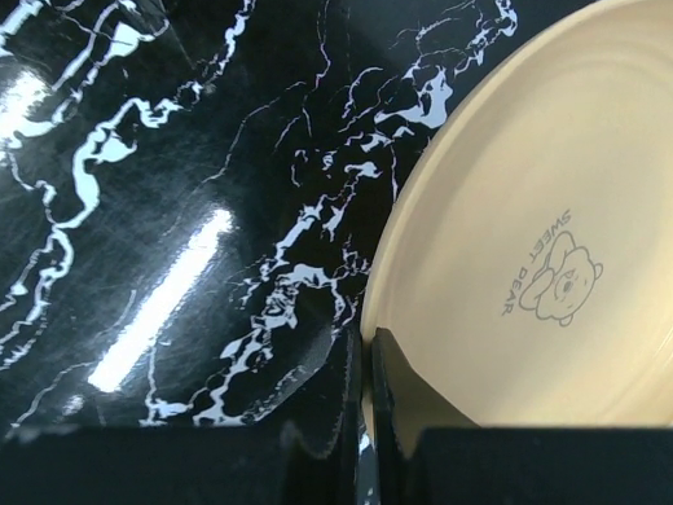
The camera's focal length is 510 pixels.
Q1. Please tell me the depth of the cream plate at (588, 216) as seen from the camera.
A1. 178 mm

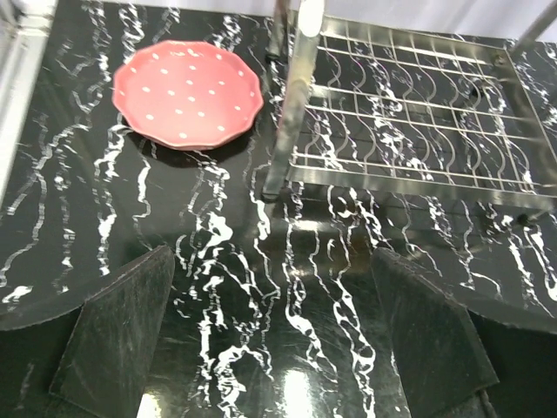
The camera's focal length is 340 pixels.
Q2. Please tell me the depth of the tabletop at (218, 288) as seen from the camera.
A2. 369 mm

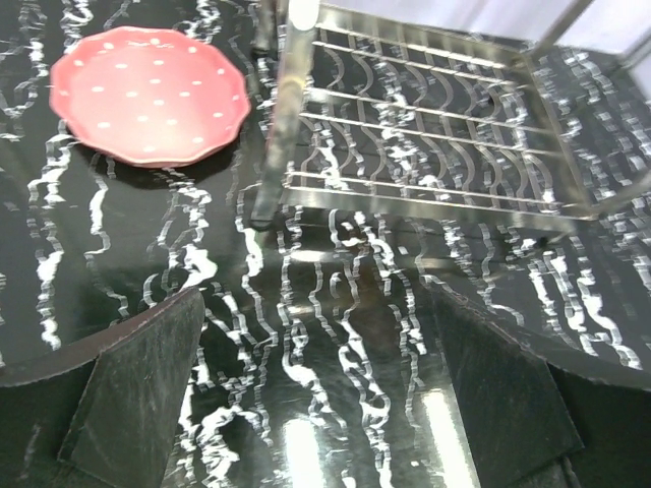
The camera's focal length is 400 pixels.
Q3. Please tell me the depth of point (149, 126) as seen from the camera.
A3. 419 mm

